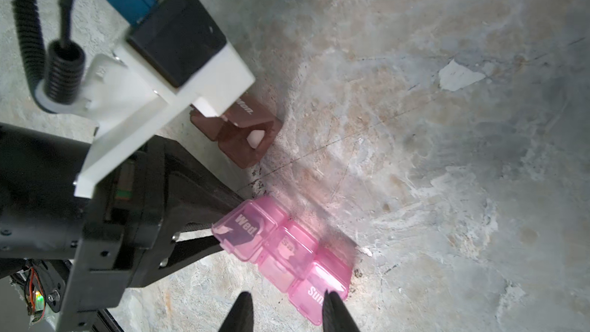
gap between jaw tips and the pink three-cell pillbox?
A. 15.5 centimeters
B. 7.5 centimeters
B
